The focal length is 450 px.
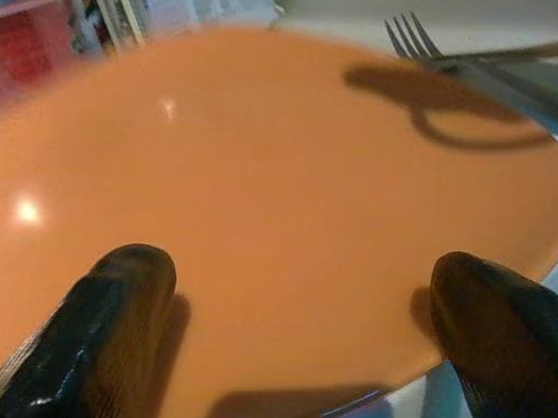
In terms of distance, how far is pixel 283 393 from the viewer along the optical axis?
0.298 ft

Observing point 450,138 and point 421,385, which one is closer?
point 421,385

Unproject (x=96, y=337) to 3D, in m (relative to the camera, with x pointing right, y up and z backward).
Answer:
(-0.026, -0.019, -0.064)

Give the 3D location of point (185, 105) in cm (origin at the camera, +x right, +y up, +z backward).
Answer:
(-4.2, 4.6, -20.6)

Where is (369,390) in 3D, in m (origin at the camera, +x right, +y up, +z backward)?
(0.018, -0.036, -0.088)

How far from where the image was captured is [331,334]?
0.105 meters

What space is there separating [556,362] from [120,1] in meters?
0.418

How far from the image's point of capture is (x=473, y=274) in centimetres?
8.7

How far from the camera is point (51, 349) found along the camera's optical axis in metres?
0.062

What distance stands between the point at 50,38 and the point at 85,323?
0.334 meters

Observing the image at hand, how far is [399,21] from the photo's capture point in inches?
14.39

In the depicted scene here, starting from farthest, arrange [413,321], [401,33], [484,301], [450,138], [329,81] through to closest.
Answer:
[401,33] → [329,81] → [450,138] → [413,321] → [484,301]

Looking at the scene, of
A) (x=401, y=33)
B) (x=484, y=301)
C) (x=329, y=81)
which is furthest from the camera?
(x=401, y=33)

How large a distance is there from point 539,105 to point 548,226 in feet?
0.363

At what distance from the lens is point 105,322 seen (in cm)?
6.7

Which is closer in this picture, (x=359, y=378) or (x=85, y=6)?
(x=359, y=378)

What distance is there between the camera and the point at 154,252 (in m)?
0.094

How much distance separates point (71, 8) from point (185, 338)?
332 mm

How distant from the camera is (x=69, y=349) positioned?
0.062 m

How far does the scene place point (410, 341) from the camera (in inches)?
3.82

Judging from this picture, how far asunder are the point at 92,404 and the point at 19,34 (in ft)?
1.101

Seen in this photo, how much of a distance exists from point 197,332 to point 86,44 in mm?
396
